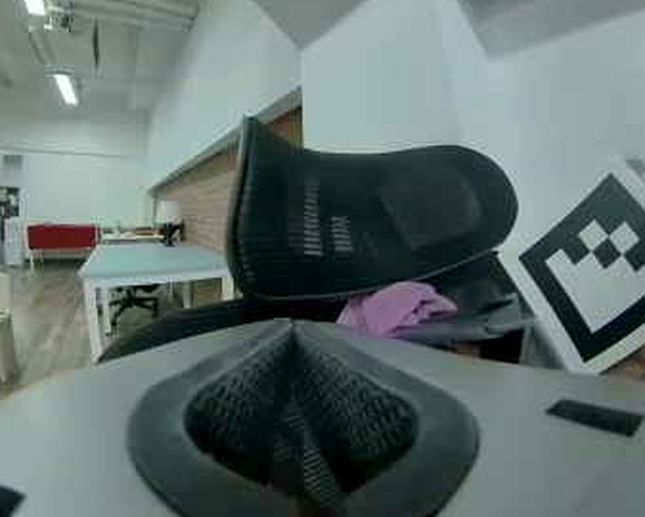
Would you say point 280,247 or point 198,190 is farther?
point 198,190

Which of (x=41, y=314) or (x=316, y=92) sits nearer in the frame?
(x=316, y=92)

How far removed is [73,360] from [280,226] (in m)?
2.54

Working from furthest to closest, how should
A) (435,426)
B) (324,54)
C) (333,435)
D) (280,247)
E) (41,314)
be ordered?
(41,314) > (324,54) > (280,247) > (333,435) > (435,426)

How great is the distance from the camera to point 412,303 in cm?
23.7

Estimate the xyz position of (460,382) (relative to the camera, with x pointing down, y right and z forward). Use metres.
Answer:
(0.034, 0.037, 0.075)

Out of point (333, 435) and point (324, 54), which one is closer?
point (333, 435)

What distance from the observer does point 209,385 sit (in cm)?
7.4

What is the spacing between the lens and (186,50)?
2021mm

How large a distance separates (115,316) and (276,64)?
2753 millimetres

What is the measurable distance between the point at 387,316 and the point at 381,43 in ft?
1.76

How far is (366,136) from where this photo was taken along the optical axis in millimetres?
559

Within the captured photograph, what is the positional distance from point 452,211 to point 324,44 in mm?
566

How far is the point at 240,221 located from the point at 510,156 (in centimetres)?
58.2

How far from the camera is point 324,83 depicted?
2.061 feet

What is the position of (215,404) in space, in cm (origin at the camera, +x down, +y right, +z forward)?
(4.2, -2.8, 7.6)

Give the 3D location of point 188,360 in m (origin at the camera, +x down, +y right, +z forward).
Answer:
(0.032, -0.038, 0.081)

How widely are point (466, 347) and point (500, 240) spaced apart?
231mm

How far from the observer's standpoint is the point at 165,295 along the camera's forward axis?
10.386 feet

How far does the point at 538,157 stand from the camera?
473 mm

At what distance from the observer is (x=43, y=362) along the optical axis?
1598 mm

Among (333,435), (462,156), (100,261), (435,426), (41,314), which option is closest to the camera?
(435,426)

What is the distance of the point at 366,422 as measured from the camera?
84 millimetres
